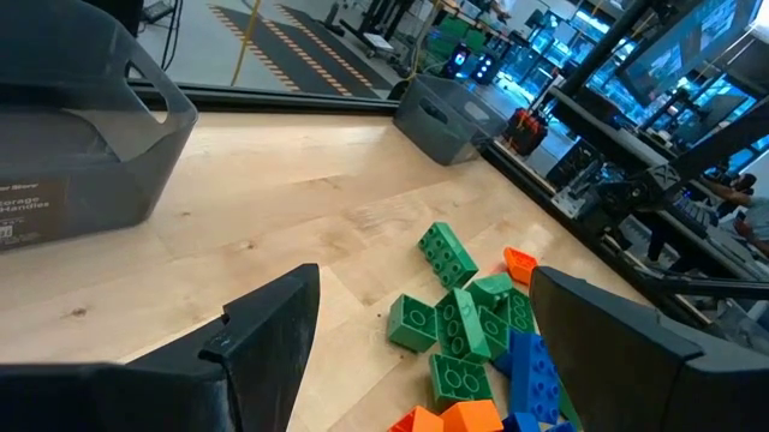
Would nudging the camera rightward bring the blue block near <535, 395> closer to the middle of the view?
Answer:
yes
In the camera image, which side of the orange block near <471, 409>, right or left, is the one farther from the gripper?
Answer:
right
